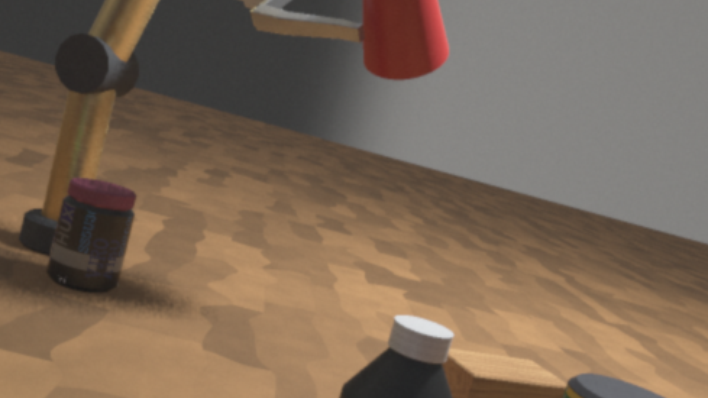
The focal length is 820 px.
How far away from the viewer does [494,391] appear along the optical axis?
0.582 meters

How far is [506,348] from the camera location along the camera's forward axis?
3.271 ft

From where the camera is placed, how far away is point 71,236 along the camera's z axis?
743 mm

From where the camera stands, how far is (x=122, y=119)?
8.564ft

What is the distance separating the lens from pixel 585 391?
1.551 ft

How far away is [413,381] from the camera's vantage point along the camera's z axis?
385mm

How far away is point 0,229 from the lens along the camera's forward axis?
894 millimetres
